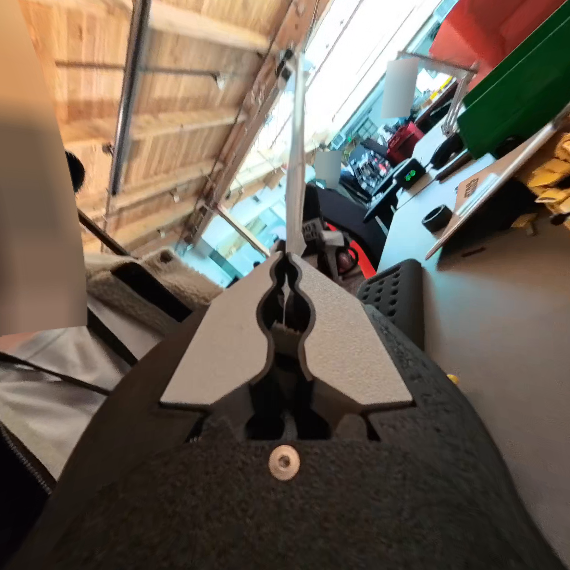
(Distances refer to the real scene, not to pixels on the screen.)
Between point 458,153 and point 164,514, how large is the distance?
0.84m

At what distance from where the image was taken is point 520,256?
9.14 inches

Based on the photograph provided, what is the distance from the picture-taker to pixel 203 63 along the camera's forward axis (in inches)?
145.15

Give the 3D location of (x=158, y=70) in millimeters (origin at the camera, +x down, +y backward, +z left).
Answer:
(-2570, -3149, 1505)

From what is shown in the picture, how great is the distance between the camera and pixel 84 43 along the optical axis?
243.5cm

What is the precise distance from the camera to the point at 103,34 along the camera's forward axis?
2.50 m

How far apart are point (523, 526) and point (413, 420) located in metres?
0.02

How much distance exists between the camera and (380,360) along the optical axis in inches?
2.93

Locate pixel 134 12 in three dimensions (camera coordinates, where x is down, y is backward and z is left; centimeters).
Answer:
(-229.0, -220.4, 125.8)

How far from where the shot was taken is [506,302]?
0.21 meters

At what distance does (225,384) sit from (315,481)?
31 mm

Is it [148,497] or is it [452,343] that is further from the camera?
[452,343]

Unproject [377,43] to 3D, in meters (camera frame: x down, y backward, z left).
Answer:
(-4.493, -4.819, -1.744)

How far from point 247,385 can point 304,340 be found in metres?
0.02

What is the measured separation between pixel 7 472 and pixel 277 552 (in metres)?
0.25

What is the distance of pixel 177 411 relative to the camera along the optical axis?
2.50 inches

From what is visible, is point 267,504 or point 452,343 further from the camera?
point 452,343

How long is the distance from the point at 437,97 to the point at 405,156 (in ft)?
1.81

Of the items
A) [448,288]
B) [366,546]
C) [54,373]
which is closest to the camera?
[366,546]

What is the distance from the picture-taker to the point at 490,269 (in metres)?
0.25

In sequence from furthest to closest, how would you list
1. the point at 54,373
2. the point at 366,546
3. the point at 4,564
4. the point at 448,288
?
the point at 448,288 > the point at 54,373 > the point at 4,564 > the point at 366,546

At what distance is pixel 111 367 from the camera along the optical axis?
288 millimetres

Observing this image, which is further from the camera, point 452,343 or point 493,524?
point 452,343
